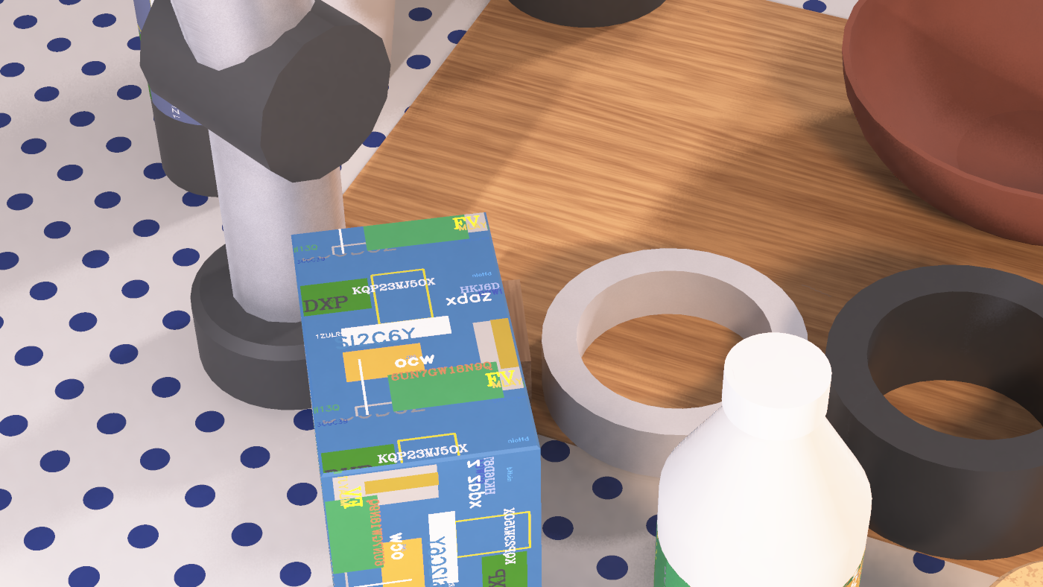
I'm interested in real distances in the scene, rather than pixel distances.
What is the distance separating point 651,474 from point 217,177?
19.6cm

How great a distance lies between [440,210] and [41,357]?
0.592ft

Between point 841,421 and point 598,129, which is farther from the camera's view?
point 598,129

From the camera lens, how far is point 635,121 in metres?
0.925

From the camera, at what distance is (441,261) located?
610 mm

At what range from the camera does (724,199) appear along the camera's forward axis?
2.904ft

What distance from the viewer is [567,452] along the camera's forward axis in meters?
0.780

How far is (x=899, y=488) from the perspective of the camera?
725 millimetres

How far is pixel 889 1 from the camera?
0.907m

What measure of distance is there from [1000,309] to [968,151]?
146 millimetres

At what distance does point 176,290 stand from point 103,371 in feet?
0.173

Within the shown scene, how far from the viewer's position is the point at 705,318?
83.0cm

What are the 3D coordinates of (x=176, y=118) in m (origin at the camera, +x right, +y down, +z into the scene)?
(-0.146, -0.074, 0.867)

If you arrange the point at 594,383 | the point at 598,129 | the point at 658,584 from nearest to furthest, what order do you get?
the point at 658,584 < the point at 594,383 < the point at 598,129

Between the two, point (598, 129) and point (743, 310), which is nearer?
point (743, 310)

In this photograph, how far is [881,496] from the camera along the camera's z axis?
73.4cm

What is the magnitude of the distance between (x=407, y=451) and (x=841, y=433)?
0.236m

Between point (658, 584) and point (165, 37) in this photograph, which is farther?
point (165, 37)

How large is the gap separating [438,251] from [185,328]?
247mm

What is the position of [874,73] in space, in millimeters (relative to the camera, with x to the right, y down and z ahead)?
(155, -97, 899)

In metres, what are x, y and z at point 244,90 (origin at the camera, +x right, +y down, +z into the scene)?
(-0.094, -0.069, 0.692)

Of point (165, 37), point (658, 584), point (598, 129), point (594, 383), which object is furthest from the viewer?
point (598, 129)

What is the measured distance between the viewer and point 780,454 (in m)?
0.576
